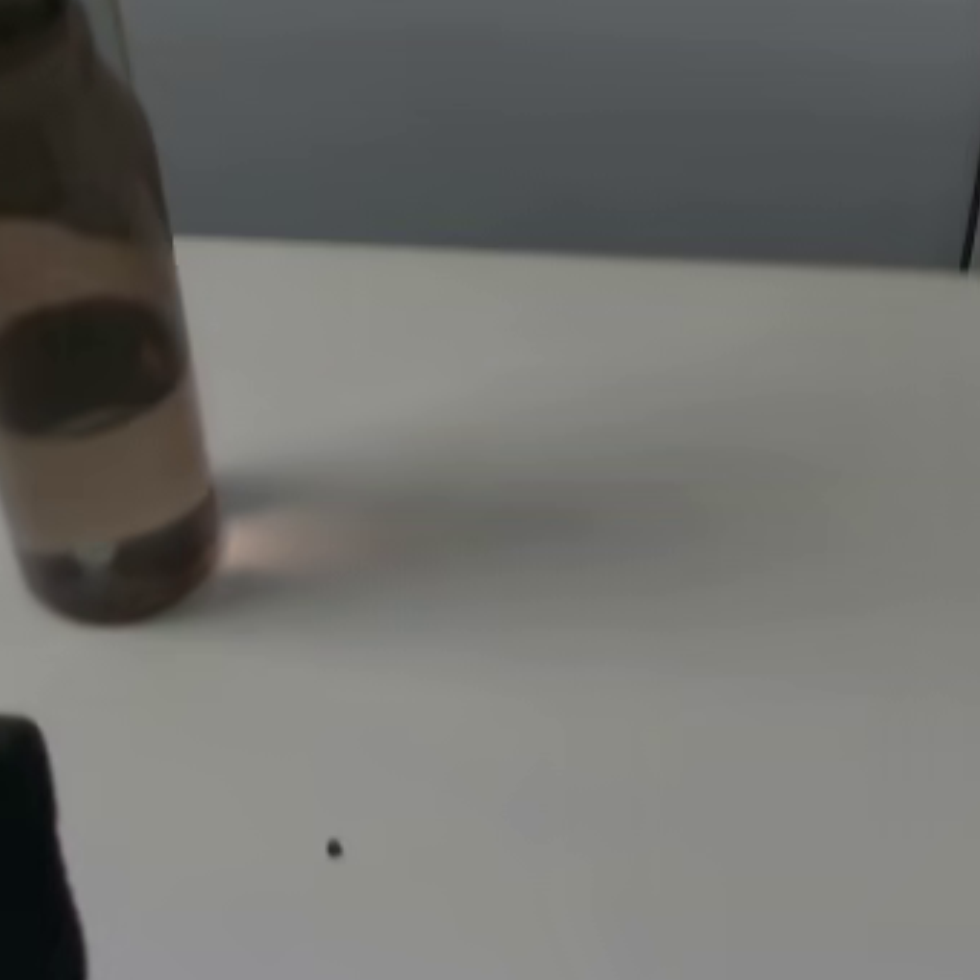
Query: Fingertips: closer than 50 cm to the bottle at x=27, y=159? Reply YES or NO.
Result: YES
